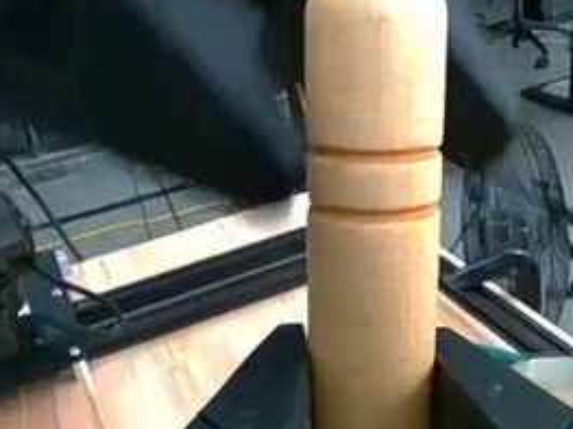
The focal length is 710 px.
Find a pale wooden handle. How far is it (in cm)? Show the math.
Location: (375, 253)
Edges: (308, 300), (436, 300)
Apparent size = 436 − 308 = 128 px
True size ≈ 1.6 cm
Distance from the camera = focal length × true size ÷ apparent size = 710 × 1.6 ÷ 128 = 8.9 cm
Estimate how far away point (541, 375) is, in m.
0.323
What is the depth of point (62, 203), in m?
3.081
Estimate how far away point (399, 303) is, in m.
0.087
